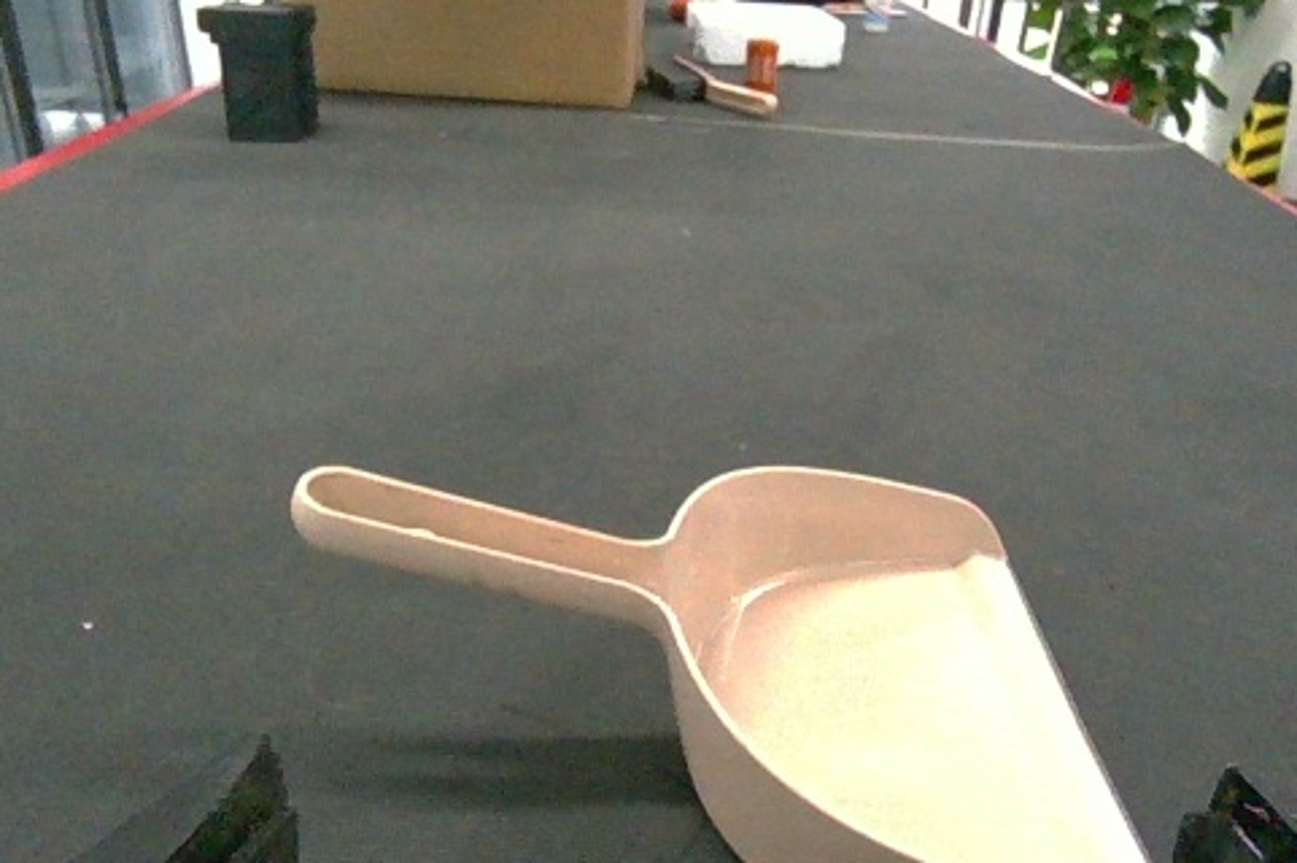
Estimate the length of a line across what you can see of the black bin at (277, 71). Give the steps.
True size: about 9.8 cm
Edges: (221, 73), (313, 70)
Size in pixels = sqrt((313 - 221)^2 + (73 - 70)^2) = 92 px
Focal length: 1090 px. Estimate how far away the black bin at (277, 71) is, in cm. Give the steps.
Depth = focal length * true size / size in pixels = 1090 * 9.8 / 92 = 116.1 cm
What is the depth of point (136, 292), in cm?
80.6
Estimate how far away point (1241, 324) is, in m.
0.821
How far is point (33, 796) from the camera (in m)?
0.358
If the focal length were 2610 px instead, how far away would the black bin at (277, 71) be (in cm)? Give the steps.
Depth = focal length * true size / size in pixels = 2610 * 9.8 / 92 = 278.0 cm
